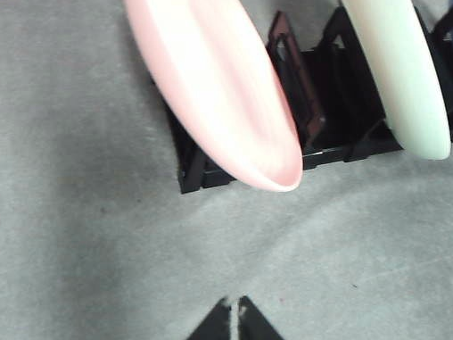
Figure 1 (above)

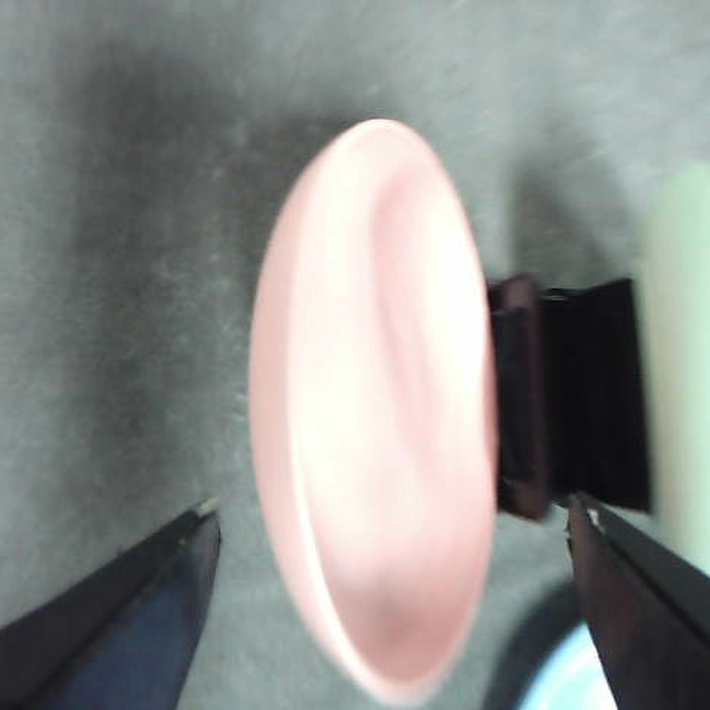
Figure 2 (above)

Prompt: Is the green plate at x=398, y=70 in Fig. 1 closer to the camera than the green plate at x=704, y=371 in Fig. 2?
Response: No

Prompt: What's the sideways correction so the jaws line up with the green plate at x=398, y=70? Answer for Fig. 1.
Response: Right 99 mm

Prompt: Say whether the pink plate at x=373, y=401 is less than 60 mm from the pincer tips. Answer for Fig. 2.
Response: No

